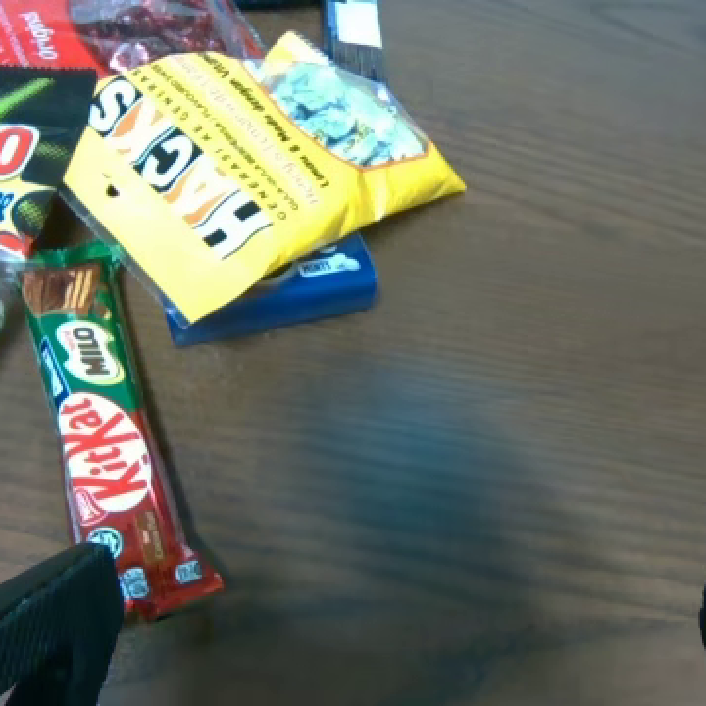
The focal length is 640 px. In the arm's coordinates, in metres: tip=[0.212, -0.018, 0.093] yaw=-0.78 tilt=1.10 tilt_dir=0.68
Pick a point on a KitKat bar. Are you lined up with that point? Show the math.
KitKat bar: pixel (120, 508)
Spot straight below the gripper: (323, 690)
Offset right in the picture ≈ -0.062 m
Offset up in the picture ≈ 0.040 m
Picture right, in the arm's axes = (cos(yaw), sin(yaw)) = (cos(-0.78), sin(-0.78)) = (0.711, -0.703)
Picture up, in the arm's axes = (-sin(yaw), cos(yaw)) = (0.703, 0.711)
Move = offset right × picture right + offset up × picture up = -0.062 × (0.711, -0.703) + 0.040 × (0.703, 0.711) = (-0.016, 0.072) m
Target = tip + move = (0.212, -0.018) + (-0.016, 0.072) = (0.196, 0.054) m
Distance to move = √((-0.016)² + 0.072²) = 0.074 m
Lined up (within 0.02 m)? 0.074 ≥ 0.02, so no
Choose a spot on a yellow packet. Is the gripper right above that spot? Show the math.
Yellow packet: pixel (248, 157)
Spot straight below the gripper: (323, 690)
Offset right in the picture ≈ -0.045 m
Offset up in the picture ≈ 0.154 m
Picture right, in the arm's axes = (cos(yaw), sin(yaw)) = (cos(-0.78), sin(-0.78)) = (0.711, -0.703)
Picture up, in the arm's axes = (-sin(yaw), cos(yaw)) = (0.703, 0.711)
Move = offset right × picture right + offset up × picture up = -0.045 × (0.711, -0.703) + 0.154 × (0.703, 0.711) = (0.076, 0.141) m
Target = tip + move = (0.212, -0.018) + (0.076, 0.141) = (0.288, 0.123) m
Distance to move = √(0.076² + 0.141²) = 0.160 m
Lined up (within 0.02 m)? 0.160 ≥ 0.02, so no
